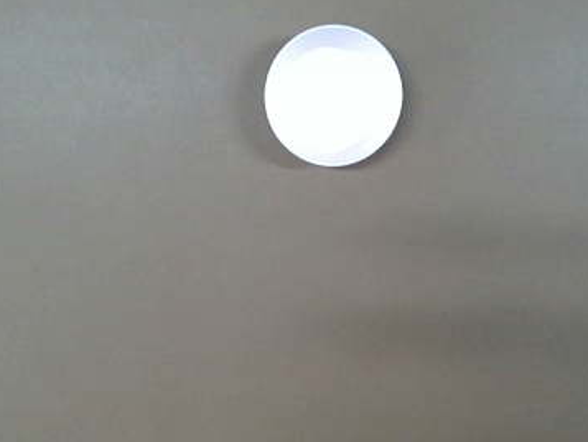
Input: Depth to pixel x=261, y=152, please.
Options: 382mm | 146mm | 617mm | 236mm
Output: 617mm
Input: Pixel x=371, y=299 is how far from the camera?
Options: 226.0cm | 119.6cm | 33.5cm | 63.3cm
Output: 63.3cm
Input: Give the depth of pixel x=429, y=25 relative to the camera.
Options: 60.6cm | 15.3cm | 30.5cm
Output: 60.6cm
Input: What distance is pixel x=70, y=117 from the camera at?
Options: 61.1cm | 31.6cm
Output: 61.1cm
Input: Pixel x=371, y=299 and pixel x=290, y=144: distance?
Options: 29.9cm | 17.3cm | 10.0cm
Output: 17.3cm
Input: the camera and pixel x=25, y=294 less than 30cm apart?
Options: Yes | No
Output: No
